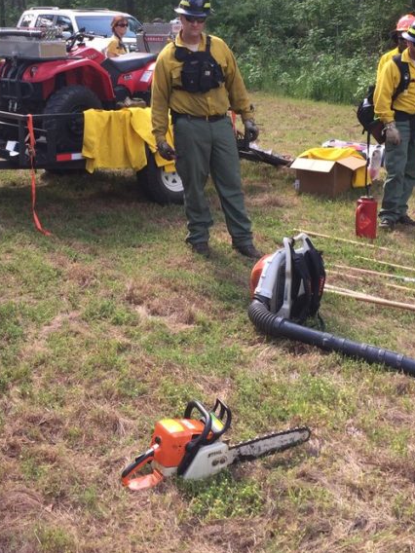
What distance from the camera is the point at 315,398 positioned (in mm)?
3870

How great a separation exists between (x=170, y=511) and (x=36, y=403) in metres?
1.11

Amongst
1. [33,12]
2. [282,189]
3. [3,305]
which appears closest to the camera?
[3,305]

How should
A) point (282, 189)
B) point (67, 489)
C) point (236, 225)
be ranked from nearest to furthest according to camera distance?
point (67, 489), point (236, 225), point (282, 189)

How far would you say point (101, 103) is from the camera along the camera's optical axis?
7.23 meters

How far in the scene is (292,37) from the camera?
23867 mm

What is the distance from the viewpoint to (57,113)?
6635mm

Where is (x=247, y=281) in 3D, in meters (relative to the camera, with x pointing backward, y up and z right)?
(-5.51, -0.03, 0.30)

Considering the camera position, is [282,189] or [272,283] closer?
[272,283]

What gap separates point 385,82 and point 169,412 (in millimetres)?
4153

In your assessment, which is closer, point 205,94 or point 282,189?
point 205,94

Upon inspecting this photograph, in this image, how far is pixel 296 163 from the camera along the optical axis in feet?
26.0

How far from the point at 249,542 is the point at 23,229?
4.34m

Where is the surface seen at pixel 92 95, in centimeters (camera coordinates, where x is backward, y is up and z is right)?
(-693, 178, -114)

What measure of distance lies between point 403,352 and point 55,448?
219 centimetres

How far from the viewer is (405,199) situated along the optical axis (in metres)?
6.92

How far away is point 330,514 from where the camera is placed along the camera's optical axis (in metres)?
3.06

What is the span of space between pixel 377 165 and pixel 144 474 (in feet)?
18.1

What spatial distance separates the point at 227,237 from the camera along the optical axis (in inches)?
258

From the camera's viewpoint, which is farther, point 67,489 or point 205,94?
point 205,94

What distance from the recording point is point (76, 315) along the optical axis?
4874 mm

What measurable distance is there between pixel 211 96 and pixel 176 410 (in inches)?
116

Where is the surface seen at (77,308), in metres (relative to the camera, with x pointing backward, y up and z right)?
(-4.99, -0.22, -0.90)
